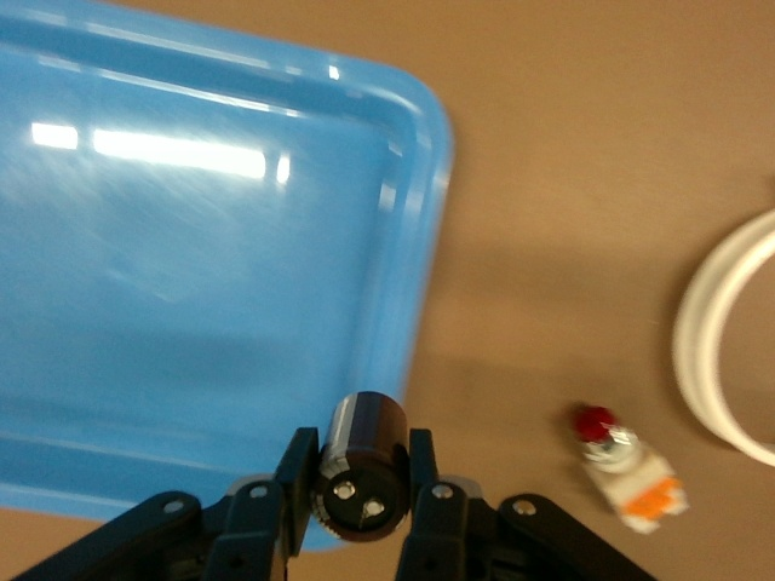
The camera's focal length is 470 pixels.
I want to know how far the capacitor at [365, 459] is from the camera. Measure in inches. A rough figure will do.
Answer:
5
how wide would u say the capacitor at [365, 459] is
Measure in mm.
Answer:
26
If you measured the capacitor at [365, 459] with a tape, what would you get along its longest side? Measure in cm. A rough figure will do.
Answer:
5
